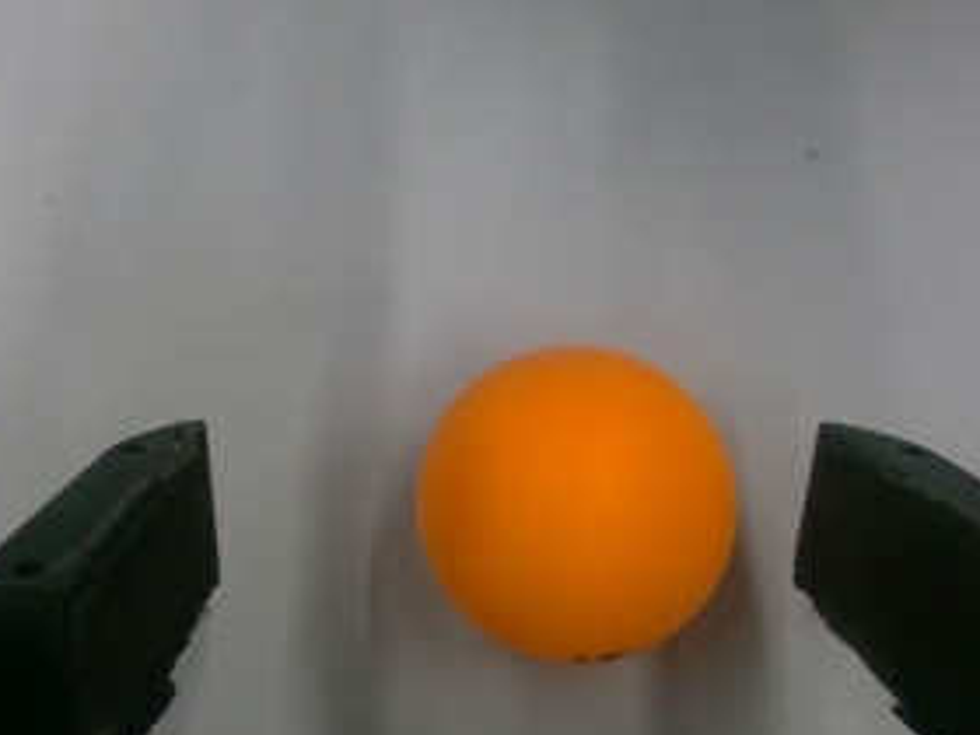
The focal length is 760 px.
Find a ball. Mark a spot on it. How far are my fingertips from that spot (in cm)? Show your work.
Where the fingertips would meet: pixel (505, 467), depth ≈ 11.4 cm
Ball: pixel (579, 505), depth ≈ 8.3 cm
Ahead = object depth - fingertip depth = 8.3 - 11.4 = -3.1 cm
Right of the fingertips ≈ 0.5 cm
Down from the fingertips ≈ 0.2 cm
Total distance = √(ahead² + right² + down²) = √((-3.1)² + 0.5² + 0.2²) = 3.1 cm
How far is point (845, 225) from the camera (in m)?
0.127
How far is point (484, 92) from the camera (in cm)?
13.9
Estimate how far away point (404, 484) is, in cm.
12.6
